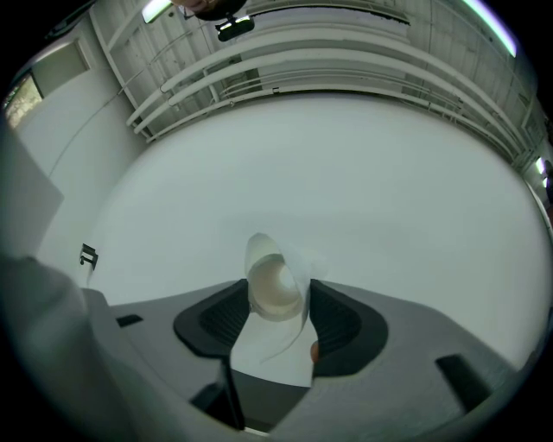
Q1. the depth at the point at 371,264? Answer in mm. Reply in plain English.
A1. The depth at the point at 371,264 is 190 mm.

Q2. Work out how far the point at 330,235 is from the camera's viewpoint. Answer in mm. Reply in plain English.
A2. Along the camera's viewing axis, the point at 330,235 is 233 mm out.

Q3. Depth estimate for the point at 202,244, please. Answer in mm. Reply in plain English.
A3. The point at 202,244 has a depth from the camera of 274 mm.

Q4. what's the real distance the point at 330,235 to the point at 371,264
Answer in mm. Reply in plain English.
A4. Measured in 3D, the distance from the point at 330,235 to the point at 371,264 is 90 mm.

